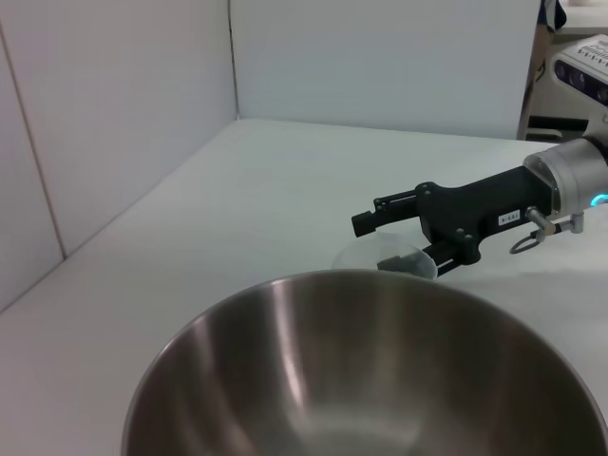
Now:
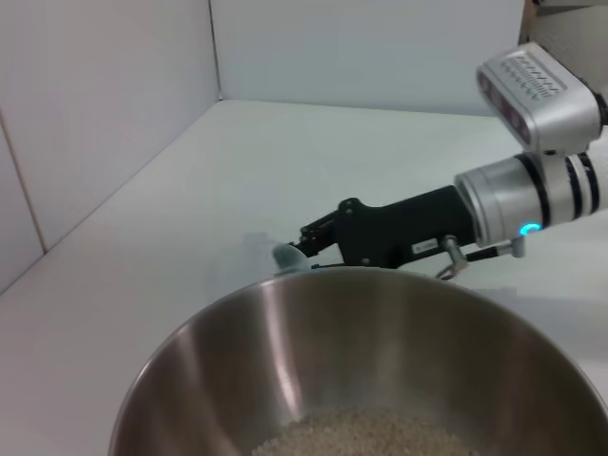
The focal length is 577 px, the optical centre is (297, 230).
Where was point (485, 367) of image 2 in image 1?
[483, 365]
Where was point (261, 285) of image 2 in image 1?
[273, 283]
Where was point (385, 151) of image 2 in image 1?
[393, 169]
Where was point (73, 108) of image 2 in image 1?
[98, 121]
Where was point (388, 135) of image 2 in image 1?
[396, 154]
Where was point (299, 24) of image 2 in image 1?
[313, 48]
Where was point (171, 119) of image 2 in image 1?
[189, 135]
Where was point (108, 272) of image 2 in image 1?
[126, 275]
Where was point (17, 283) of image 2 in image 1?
[40, 284]
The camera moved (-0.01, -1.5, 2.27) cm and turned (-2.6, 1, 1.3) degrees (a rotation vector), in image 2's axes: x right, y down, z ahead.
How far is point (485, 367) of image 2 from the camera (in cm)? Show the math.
Match in image 1: (483, 365)
Lens distortion: small
Corrected for the turn = (483, 365) rotated by (2.6, -1, -1.3) degrees = (473, 333)
Disparity in y = 333 - 367 = -34 px
Pixels from centre = 333 - 230 = 103 px
Depth = (focal length * move down - pixels from centre * move ahead) / disparity = (577 * (-1.5) - 103 * 2.27) / (-34) = (-865.5 - 233.81) / (-34) = -1099.31 / (-34) = 32.3 cm
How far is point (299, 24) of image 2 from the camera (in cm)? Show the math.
Match in image 1: (313, 48)
Lens distortion: small
Corrected for the turn = (313, 48) rotated by (2.6, -1, -1.3) degrees = (299, 19)
Disparity in y = 19 - 24 = -5 px, too small to triangulate
Depth ~ 76.6 cm
